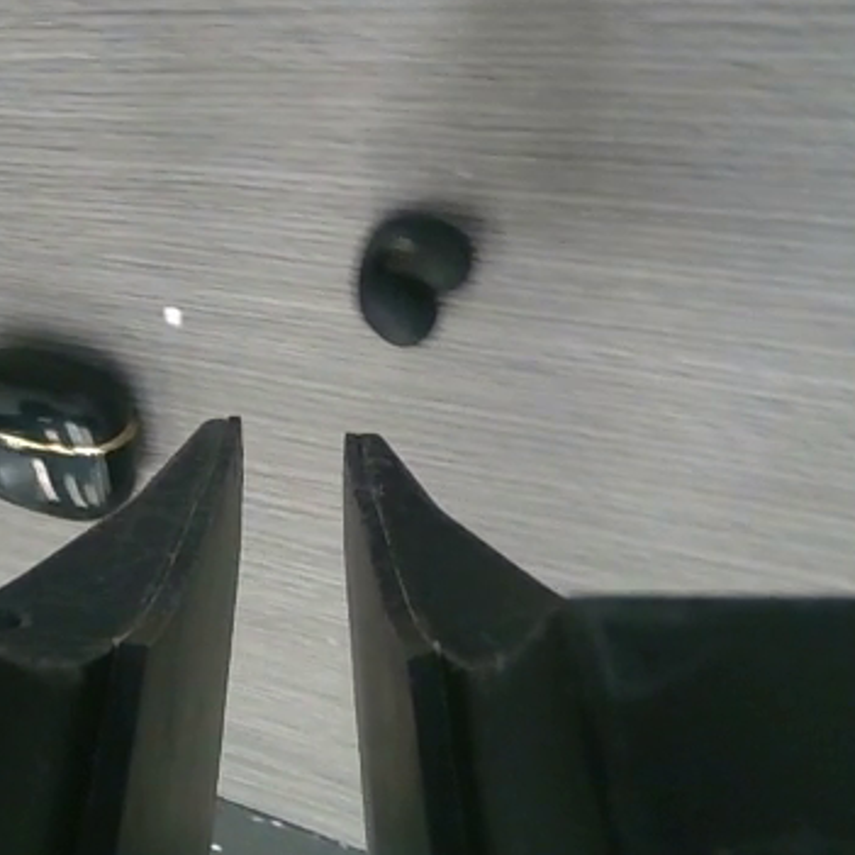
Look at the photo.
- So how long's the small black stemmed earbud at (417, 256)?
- ~2.5 centimetres
